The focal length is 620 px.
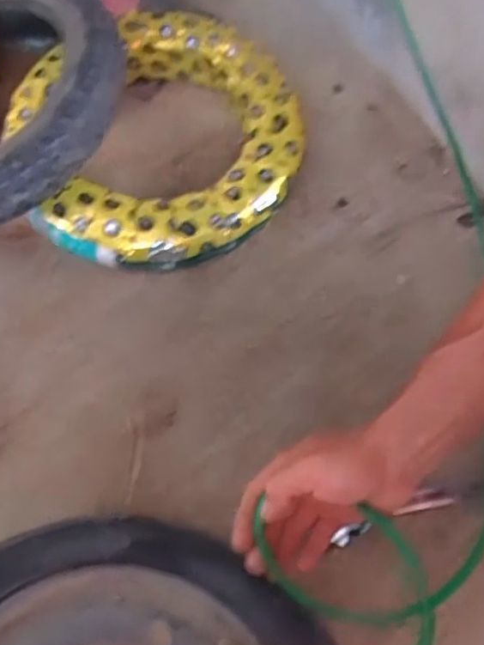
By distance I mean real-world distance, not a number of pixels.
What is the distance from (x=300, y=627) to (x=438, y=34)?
62.3 centimetres

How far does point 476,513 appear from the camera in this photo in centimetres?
63.0

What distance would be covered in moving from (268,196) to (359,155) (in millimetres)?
176

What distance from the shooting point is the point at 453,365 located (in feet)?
1.518

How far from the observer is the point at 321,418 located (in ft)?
2.208

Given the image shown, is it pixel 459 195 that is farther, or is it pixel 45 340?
pixel 459 195

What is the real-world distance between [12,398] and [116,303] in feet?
0.523

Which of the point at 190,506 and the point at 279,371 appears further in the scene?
the point at 279,371

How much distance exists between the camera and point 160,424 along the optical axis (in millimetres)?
661

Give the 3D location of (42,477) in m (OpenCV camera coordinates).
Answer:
(-0.203, 0.157, 0.619)

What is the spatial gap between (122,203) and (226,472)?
329mm

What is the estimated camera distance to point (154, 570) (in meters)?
0.526

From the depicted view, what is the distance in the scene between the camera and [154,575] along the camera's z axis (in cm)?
52.3

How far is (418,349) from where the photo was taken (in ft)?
2.323

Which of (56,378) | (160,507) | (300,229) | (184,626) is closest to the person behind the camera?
(184,626)

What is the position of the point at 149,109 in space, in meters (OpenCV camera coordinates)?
(-0.128, -0.295, 0.838)

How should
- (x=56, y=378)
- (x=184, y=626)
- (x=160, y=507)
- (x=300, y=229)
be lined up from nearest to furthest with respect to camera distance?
(x=184, y=626) < (x=160, y=507) < (x=56, y=378) < (x=300, y=229)

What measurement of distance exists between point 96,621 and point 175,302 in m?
0.348

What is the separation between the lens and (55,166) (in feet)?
2.161

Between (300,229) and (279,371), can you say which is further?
(300,229)

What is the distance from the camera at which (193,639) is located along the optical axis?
492mm

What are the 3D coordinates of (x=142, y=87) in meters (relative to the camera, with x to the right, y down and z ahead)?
(-0.141, -0.335, 0.860)

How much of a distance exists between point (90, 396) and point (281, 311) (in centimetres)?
23.9
